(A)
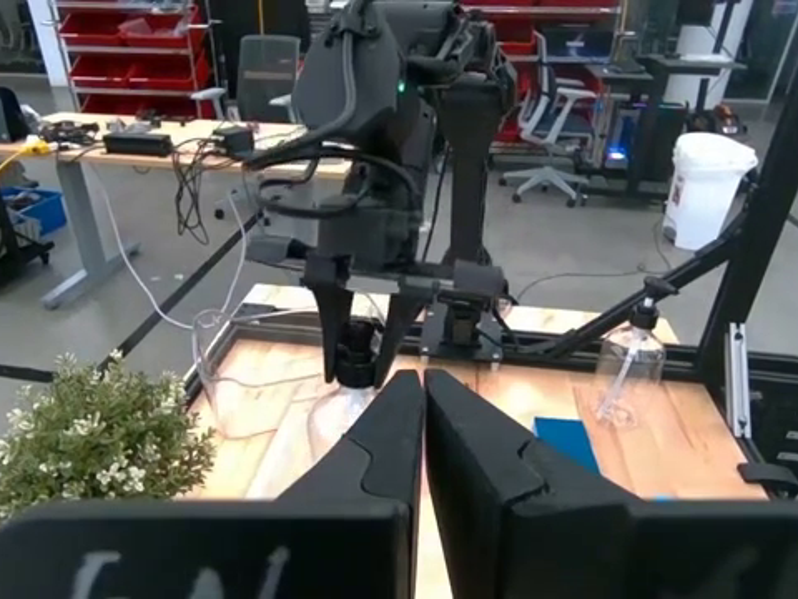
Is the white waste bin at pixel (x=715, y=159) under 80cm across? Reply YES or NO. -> YES.
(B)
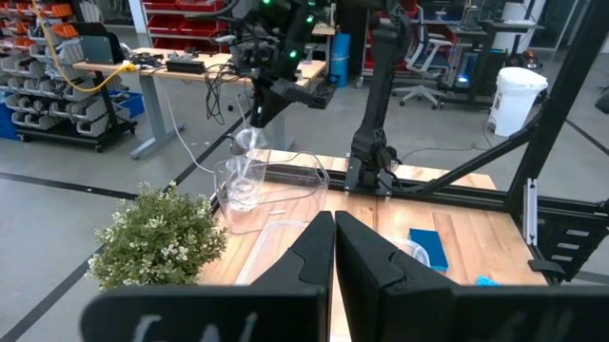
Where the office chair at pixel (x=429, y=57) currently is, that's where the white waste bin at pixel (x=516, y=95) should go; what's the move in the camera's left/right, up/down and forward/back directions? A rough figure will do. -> Left 56cm, then up 61cm, then forward 66cm.
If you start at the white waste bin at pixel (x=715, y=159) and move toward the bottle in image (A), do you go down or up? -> Down.
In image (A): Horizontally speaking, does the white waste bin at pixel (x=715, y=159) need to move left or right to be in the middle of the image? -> Left.
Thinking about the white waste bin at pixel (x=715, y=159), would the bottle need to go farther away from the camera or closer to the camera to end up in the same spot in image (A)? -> Farther.
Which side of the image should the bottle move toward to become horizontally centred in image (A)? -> Left.
